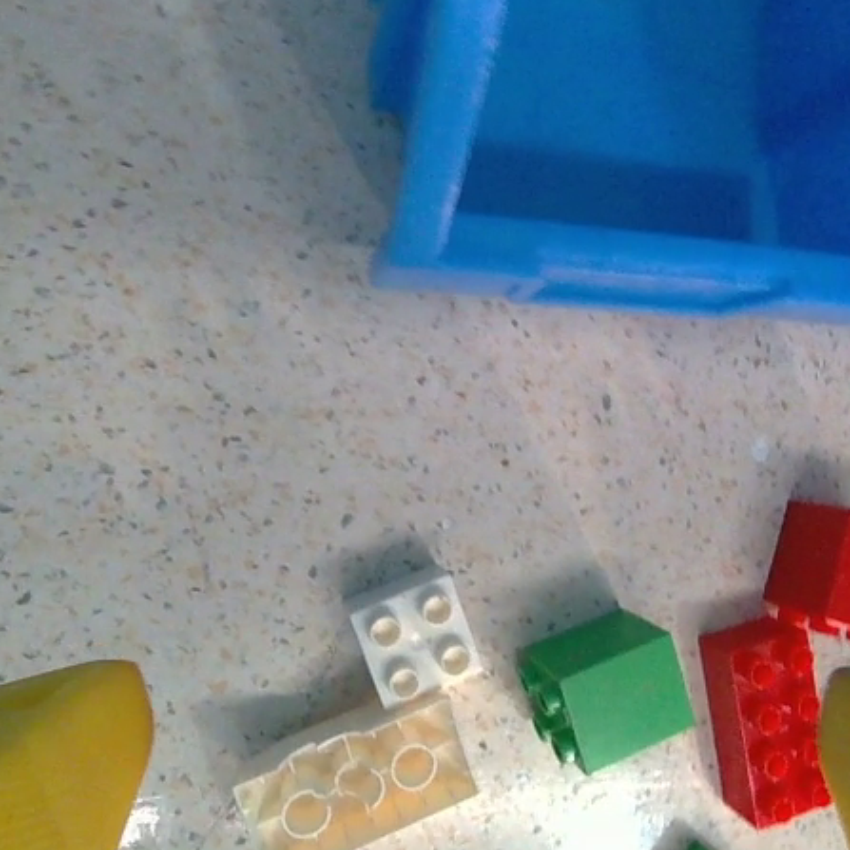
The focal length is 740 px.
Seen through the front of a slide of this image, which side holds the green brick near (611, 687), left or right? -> right
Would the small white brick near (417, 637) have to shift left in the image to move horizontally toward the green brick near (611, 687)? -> no
